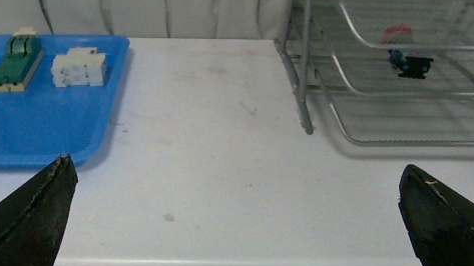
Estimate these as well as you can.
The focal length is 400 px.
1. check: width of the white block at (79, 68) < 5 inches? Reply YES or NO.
YES.
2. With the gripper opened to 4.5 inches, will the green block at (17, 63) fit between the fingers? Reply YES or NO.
YES.
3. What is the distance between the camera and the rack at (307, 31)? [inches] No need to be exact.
22 inches.
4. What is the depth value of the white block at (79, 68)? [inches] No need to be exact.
24 inches.
